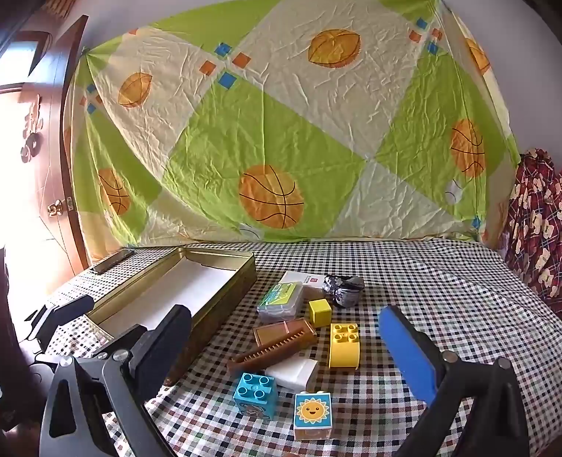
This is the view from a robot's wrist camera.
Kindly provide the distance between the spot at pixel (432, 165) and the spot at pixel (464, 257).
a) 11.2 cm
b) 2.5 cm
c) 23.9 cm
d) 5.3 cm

c

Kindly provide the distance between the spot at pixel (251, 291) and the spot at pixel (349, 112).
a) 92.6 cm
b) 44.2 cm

b

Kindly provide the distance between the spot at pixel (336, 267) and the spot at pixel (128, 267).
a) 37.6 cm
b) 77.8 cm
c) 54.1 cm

c

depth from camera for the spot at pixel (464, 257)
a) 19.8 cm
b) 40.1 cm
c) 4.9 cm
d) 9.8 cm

b

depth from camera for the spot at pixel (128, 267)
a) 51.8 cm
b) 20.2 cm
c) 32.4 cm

a

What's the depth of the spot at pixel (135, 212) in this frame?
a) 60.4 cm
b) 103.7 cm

a

